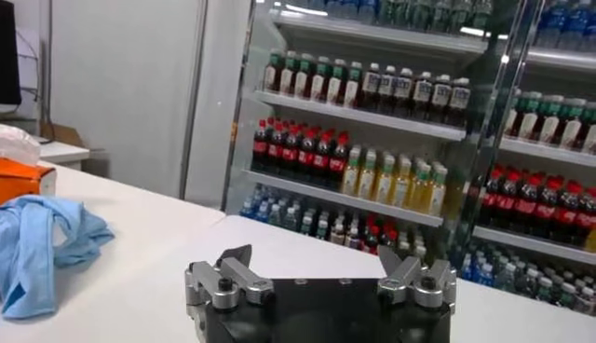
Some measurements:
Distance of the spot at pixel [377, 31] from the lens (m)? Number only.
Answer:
1.225
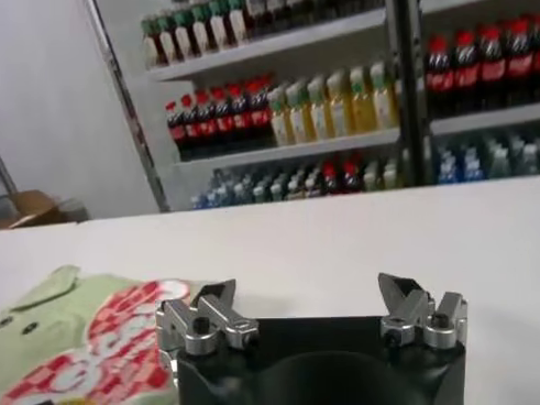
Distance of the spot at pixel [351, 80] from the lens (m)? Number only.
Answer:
1.179
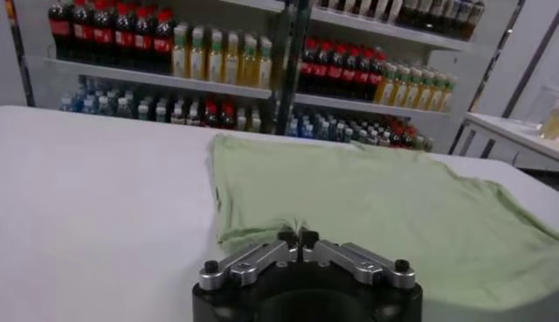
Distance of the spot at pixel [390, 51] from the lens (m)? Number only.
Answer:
1.674
